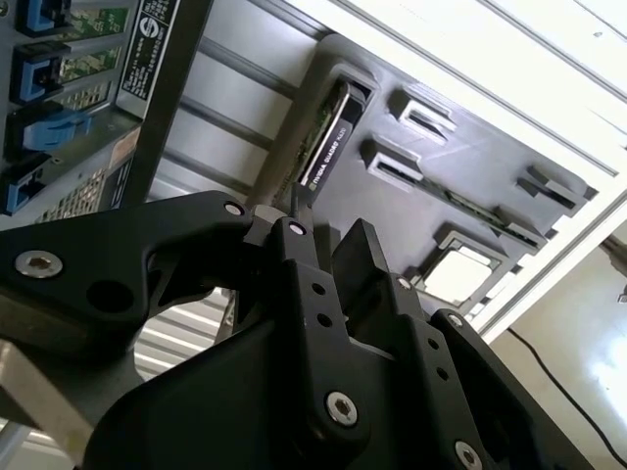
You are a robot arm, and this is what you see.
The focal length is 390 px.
[request] What distance is the gpu at column 328, row 147 from the camera at? (Unit: m)
[reply] 0.191 m
[request] What's the distance to the surface at column 413, row 129 from the camera position? (Unit: m)
[reply] 0.236 m
[request] Tell me how far into the scene the surface at column 399, row 357 sits, measured from the camera. (Unit: m)
[reply] 0.091 m
[request] Estimate how far from the lens the surface at column 356, row 53 is. (Unit: m)
[reply] 0.235 m
[request] Find the distance between the surface at column 441, row 64 and the camera. (Unit: m)
[reply] 0.242 m
[request] Give an estimate of the distance between the surface at column 168, row 208 and the gpu at column 328, row 147. (Unit: m)
[reply] 0.111 m
